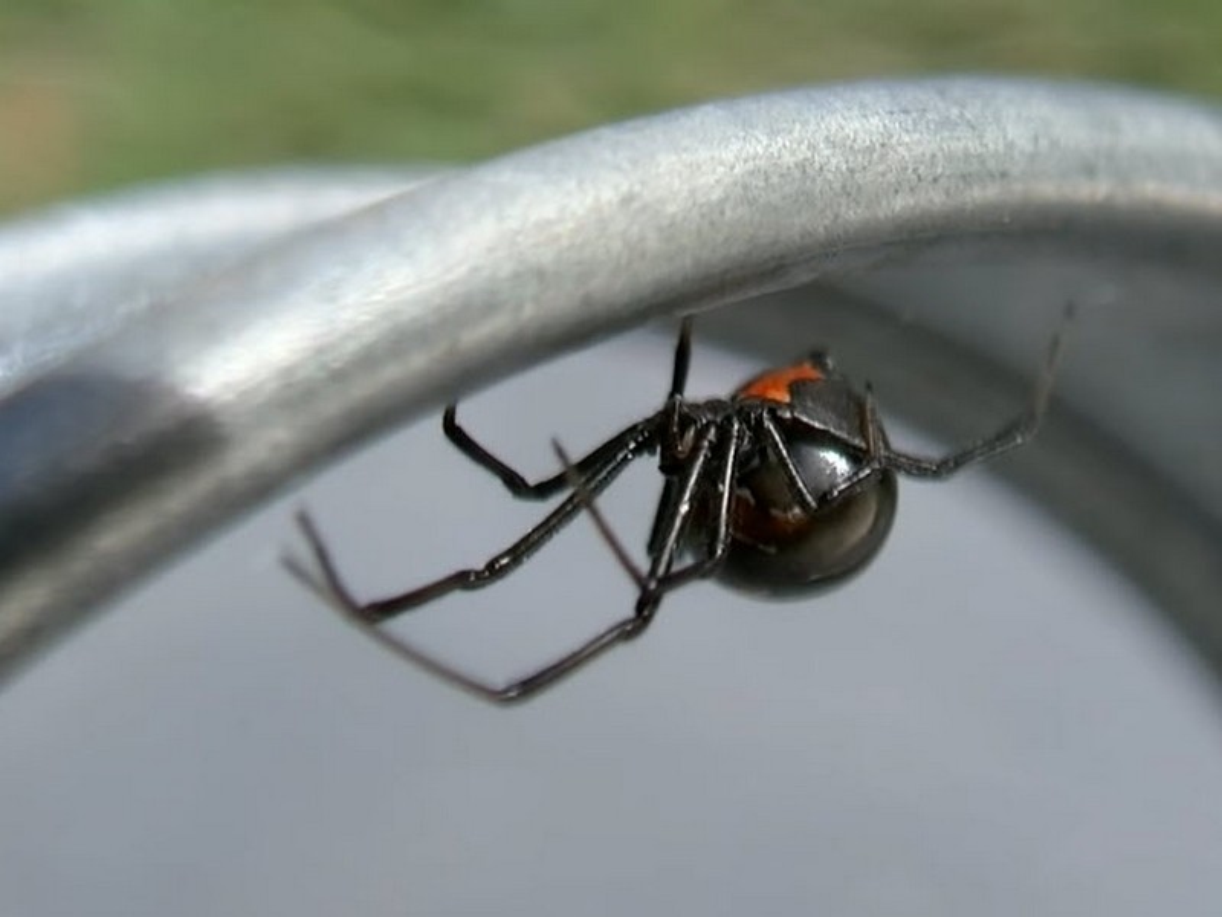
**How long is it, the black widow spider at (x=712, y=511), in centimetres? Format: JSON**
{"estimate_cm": 3.4}

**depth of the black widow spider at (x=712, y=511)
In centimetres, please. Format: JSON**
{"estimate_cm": 13.7}

